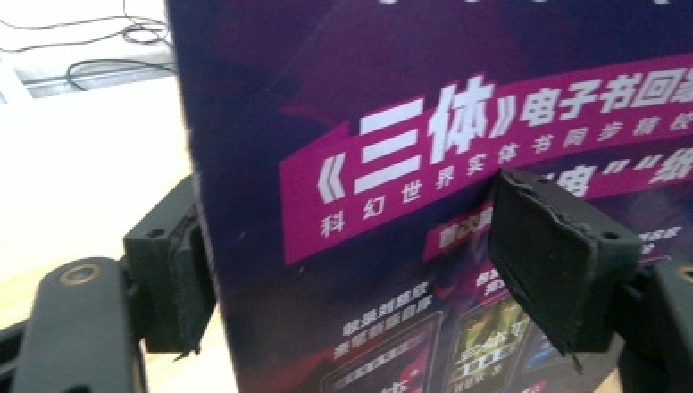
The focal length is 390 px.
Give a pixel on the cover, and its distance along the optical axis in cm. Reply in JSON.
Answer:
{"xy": [408, 145], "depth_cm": 9.2}

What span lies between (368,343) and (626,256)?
76mm

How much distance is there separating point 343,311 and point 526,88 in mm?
76

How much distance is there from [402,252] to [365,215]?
20 mm

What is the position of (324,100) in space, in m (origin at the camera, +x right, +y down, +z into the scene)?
(-0.004, -0.019, 0.076)

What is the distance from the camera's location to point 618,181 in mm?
129

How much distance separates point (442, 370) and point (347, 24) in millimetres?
129

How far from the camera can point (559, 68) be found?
0.100 meters

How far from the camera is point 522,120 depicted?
10.4 centimetres

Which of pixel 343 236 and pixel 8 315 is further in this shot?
pixel 8 315

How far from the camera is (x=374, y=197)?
0.094 meters

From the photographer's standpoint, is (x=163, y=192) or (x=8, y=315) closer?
(x=8, y=315)

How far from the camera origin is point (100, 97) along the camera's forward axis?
37.3 cm

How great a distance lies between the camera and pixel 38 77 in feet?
4.572

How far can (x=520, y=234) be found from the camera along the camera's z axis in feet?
0.281

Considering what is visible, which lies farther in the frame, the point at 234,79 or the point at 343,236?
the point at 343,236

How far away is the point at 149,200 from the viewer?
0.285 metres

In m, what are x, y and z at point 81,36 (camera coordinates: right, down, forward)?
(-1.196, -0.722, 1.703)
